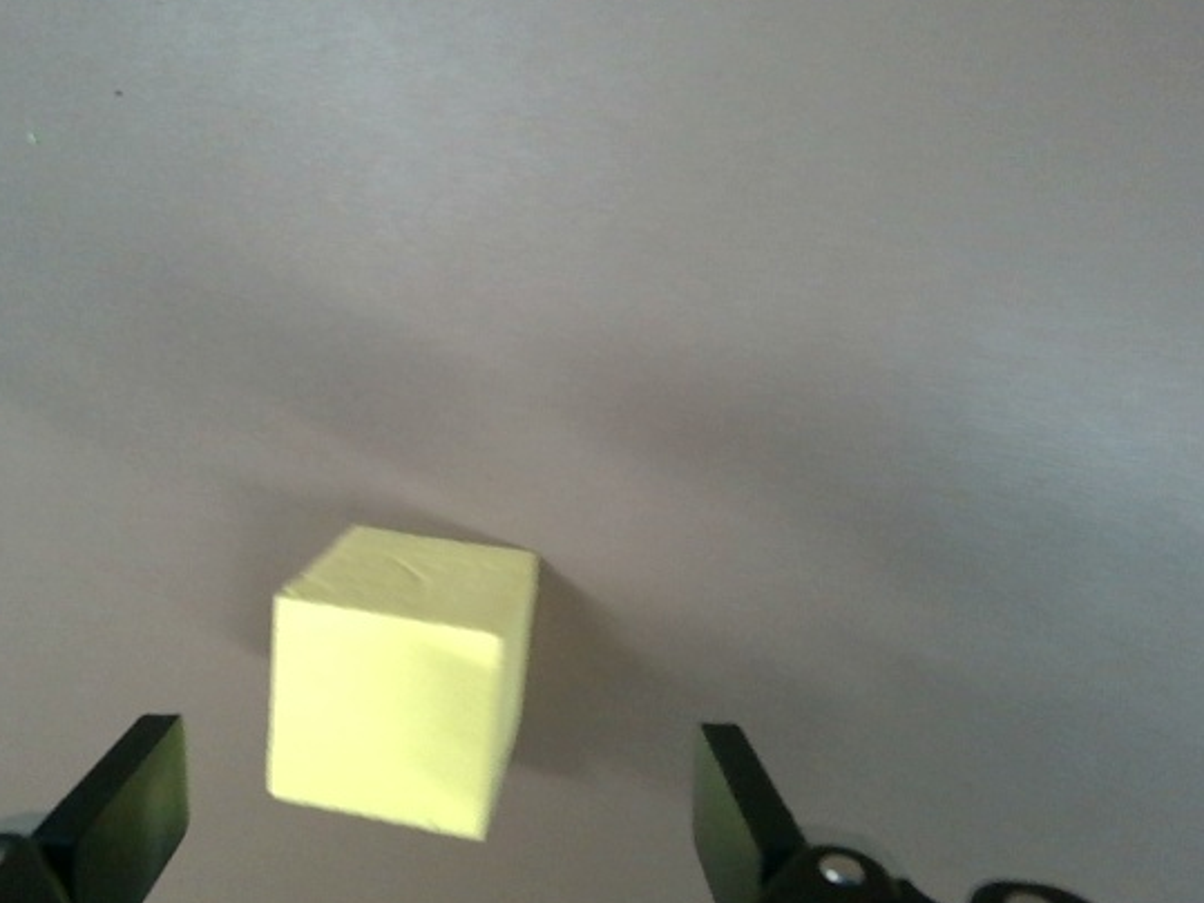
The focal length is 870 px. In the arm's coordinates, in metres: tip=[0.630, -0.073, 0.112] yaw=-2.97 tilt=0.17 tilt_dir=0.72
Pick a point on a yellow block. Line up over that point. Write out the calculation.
Yellow block: at (403, 631)
Where the gripper would land: (486, 652)
Gap right in the picture ~ -0.022 m
Gap up in the picture ~ 0.005 m
Picture right, in the arm's axes = (cos(yaw), sin(yaw)) = (cos(-2.97), sin(-2.97)) = (-0.985, -0.171)
Picture up, in the arm's axes = (-sin(yaw), cos(yaw)) = (0.171, -0.985)
Move = gap right * picture right + gap up * picture up = -0.022 * (-0.985, -0.171) + 0.005 * (0.171, -0.985) = (0.023, -0.001) m
Target = tip + move = (0.630, -0.073) + (0.023, -0.001) = (0.653, -0.074) m
Distance to move = sqrt(0.023**2 + (-0.001)**2) = 0.023 m
Lined up already (within 0.02 m)? 0.023 >= 0.02, so no
